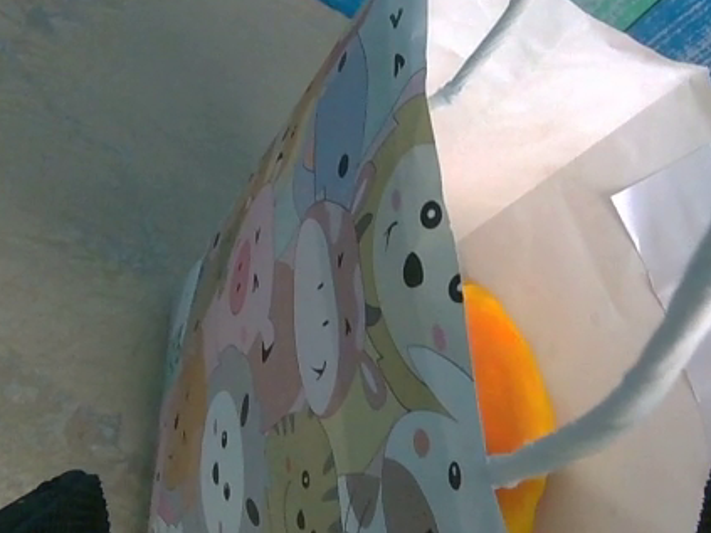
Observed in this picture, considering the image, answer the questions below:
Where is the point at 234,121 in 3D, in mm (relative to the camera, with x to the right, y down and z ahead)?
(-81, -98, 451)

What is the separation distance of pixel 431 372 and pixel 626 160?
0.15 m

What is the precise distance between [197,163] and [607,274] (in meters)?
0.27

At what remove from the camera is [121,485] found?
12.74 inches

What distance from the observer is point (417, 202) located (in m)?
0.13

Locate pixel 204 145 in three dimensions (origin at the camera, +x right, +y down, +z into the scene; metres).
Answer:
(-0.097, -0.078, 0.431)

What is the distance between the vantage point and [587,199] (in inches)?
9.91

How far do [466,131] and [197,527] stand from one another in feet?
0.54

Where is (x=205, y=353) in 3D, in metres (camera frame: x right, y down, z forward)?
(-0.054, 0.032, 0.243)

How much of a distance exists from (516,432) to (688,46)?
1.514 ft

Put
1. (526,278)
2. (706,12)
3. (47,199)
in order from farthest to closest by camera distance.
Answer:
(706,12) > (47,199) > (526,278)

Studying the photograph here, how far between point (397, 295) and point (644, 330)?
142 millimetres

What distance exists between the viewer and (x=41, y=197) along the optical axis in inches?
14.36

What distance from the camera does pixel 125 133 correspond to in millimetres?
407

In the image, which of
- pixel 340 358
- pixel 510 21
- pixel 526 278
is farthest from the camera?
pixel 526 278

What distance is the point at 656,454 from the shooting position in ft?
0.72

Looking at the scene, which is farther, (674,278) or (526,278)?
(526,278)

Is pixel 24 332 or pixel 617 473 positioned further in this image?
pixel 24 332

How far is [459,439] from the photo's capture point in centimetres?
11.2

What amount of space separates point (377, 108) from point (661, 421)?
0.15 meters

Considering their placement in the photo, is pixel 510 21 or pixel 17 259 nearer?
pixel 510 21

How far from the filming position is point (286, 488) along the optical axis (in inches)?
6.84

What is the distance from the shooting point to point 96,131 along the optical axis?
15.66 inches
